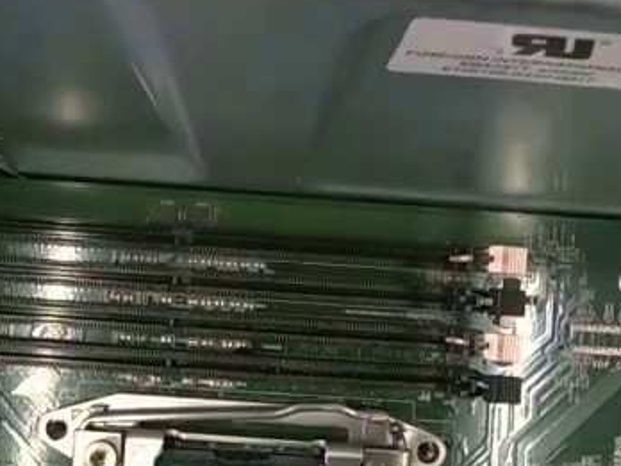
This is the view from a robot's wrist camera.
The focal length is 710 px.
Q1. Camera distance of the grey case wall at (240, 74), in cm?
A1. 8.5 cm

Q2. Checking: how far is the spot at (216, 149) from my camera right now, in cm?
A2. 13.2 cm

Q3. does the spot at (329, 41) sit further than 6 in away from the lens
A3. nope

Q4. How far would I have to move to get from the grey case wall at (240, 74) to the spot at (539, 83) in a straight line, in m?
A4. 0.035 m

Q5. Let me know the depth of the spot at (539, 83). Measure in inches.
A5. 3.3 in

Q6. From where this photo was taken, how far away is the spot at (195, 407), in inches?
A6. 6.9 in

